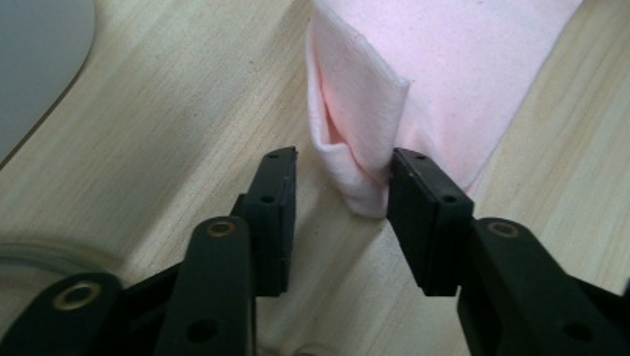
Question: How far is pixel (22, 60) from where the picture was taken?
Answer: About 9.5 cm

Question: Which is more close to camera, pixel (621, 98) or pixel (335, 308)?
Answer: Pixel (335, 308)

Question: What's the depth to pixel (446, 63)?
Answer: About 11.4 cm

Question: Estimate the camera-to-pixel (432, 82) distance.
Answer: About 11.1 cm

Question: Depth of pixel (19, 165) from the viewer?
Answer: About 9.9 cm

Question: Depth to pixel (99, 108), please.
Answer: About 10.4 cm

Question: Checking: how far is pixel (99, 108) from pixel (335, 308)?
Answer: About 9.6 cm

